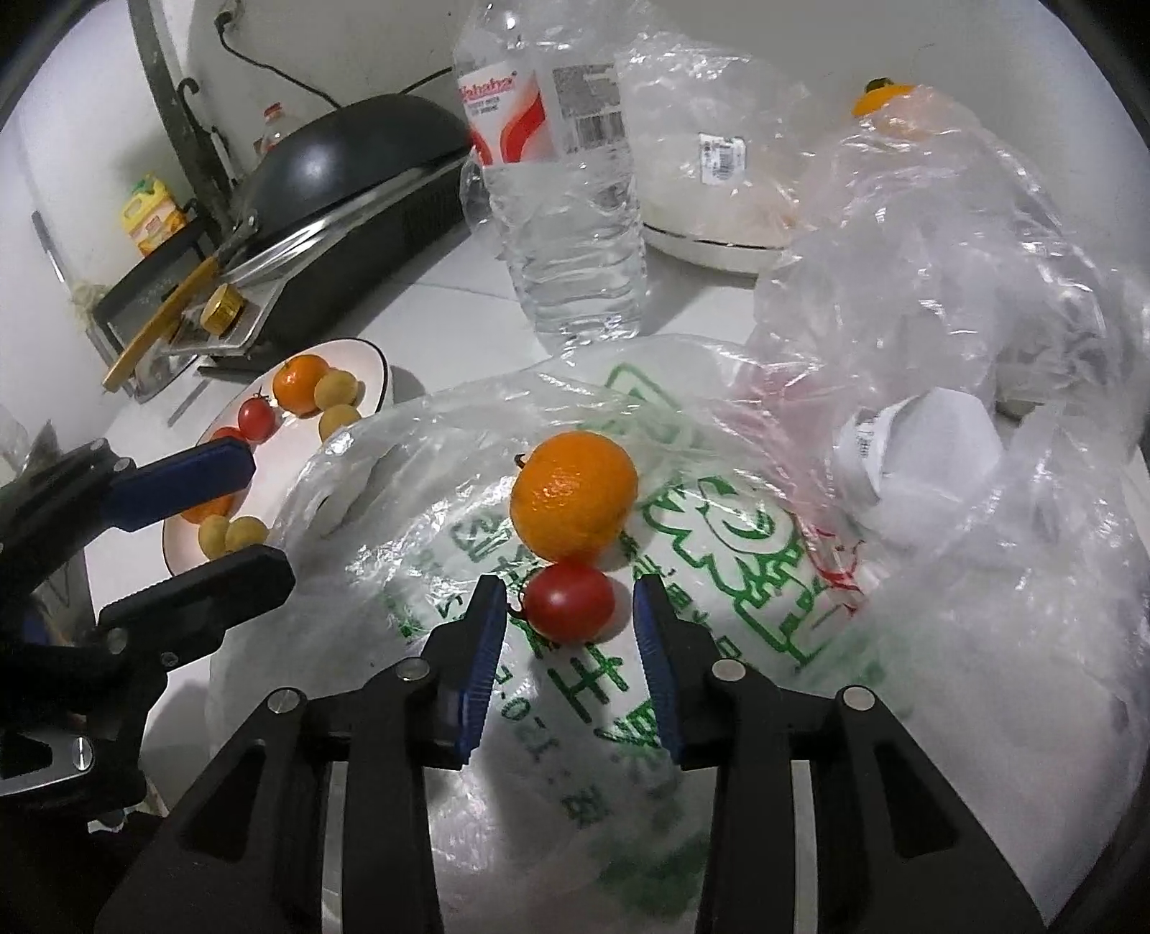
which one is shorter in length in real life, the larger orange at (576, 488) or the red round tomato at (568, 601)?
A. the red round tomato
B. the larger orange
A
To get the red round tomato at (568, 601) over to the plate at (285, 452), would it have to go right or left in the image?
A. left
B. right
A
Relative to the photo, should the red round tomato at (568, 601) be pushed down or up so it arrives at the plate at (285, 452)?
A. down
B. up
B
